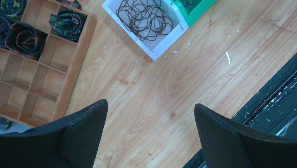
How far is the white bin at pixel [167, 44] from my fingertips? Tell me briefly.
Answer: About 26.2 centimetres from the white bin at pixel [167, 44].
